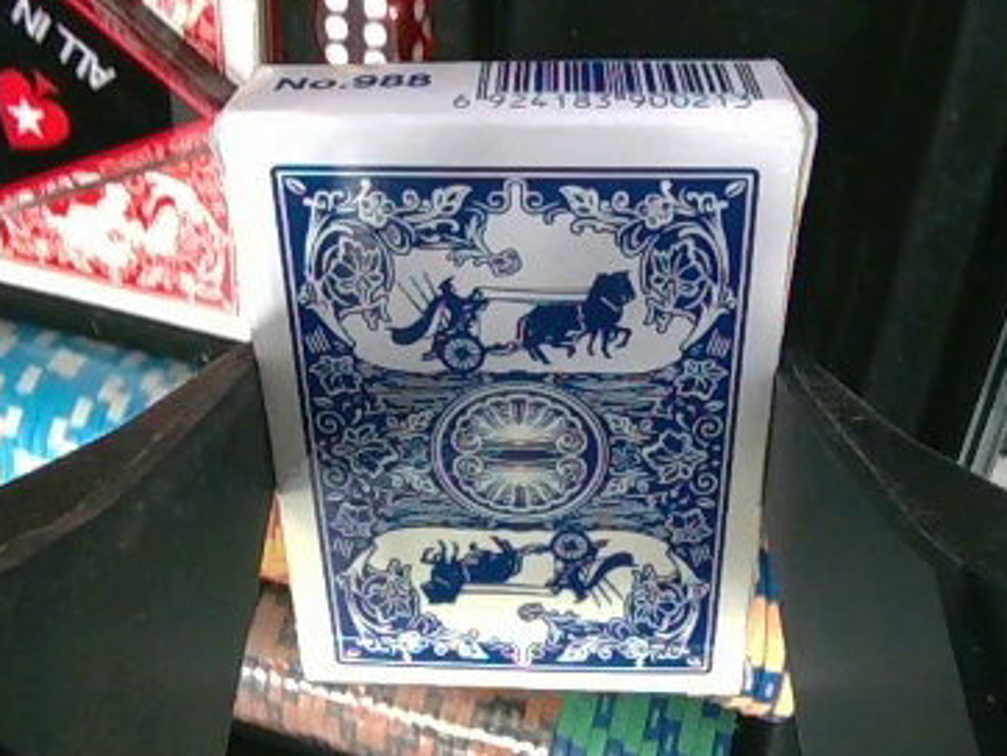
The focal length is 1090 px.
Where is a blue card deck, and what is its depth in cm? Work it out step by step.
Position in the image: (518, 268)
Edges: (262, 378), (771, 378)
Size in the image = 771 − 262 = 509 px
Actual size ≈ 6.2 cm
Depth = focal length × actual size / size in the image = 1090 × 6.2 / 509 = 13.3 cm
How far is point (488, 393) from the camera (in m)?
0.134
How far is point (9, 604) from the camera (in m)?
0.074
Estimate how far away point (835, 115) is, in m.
0.160
